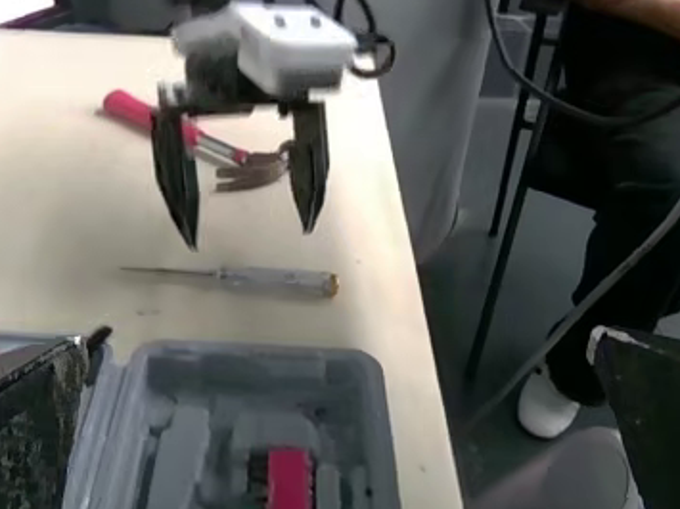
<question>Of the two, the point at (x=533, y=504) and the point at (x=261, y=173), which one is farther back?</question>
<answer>Farther: the point at (x=261, y=173)</answer>
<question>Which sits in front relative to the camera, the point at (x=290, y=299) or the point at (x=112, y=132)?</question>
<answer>The point at (x=290, y=299) is nearer the lens.</answer>
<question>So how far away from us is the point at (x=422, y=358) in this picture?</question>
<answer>The depth is 14.9 in.</answer>
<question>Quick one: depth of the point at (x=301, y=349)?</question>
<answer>I'd estimate 13.5 in.</answer>
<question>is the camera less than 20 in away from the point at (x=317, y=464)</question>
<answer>yes</answer>
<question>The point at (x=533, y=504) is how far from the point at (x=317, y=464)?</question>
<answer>7.4 in or so.</answer>
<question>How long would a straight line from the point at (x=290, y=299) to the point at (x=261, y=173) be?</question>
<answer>My estimate is 5.1 in.</answer>
